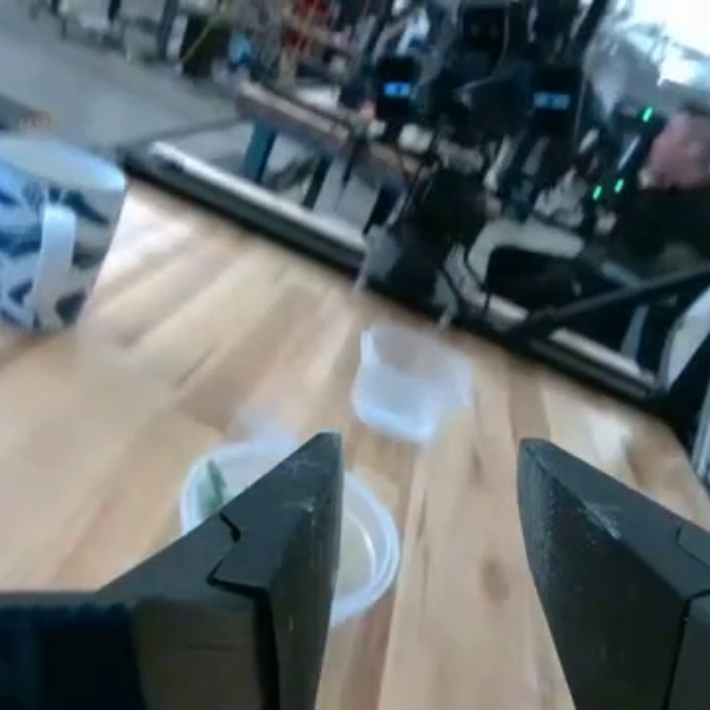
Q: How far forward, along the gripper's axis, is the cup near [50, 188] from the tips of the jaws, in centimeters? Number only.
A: 30.0
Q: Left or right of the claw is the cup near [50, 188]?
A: left
